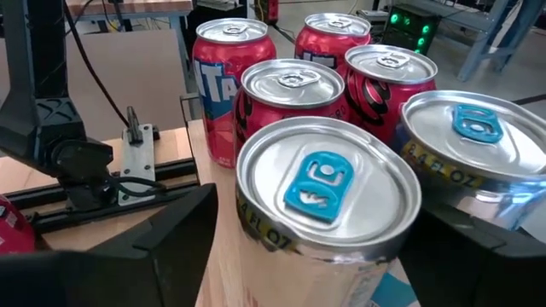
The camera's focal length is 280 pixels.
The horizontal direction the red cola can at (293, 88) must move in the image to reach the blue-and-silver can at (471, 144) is right.
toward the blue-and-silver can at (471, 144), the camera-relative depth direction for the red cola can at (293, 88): closer
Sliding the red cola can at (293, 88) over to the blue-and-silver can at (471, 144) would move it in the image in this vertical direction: down.
